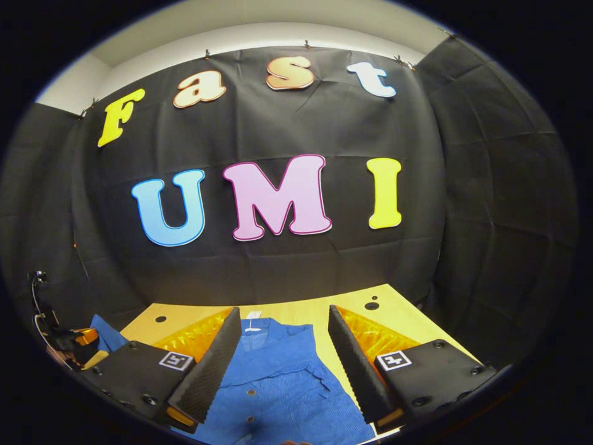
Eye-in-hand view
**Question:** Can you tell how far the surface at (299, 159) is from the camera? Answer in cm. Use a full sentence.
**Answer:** Looking through the camera, the surface at (299, 159) is about 68.4 cm away.

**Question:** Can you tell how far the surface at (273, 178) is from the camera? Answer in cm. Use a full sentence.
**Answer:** Looking through the camera, the surface at (273, 178) is about 68.9 cm away.

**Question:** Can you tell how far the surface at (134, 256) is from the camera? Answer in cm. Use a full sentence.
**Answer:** Looking through the camera, the surface at (134, 256) is about 61.6 cm away.

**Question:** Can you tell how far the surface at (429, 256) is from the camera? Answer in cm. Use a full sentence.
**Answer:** Looking through the camera, the surface at (429, 256) is about 82.2 cm away.

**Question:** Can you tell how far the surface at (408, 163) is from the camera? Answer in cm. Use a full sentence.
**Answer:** Looking through the camera, the surface at (408, 163) is about 72.6 cm away.

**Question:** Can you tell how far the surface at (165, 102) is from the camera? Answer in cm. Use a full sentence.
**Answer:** Looking through the camera, the surface at (165, 102) is about 57.5 cm away.

